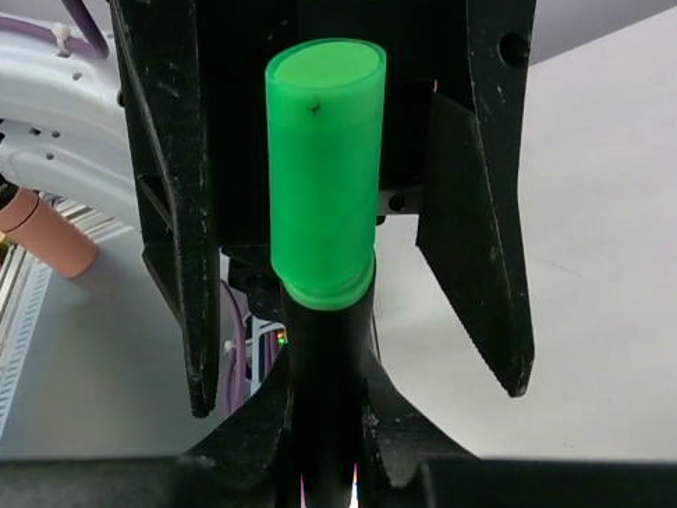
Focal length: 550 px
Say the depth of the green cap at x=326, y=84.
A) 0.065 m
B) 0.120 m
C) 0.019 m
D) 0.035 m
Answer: A
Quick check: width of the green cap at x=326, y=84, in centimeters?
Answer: 1.5 cm
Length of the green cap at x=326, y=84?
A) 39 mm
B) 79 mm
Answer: A
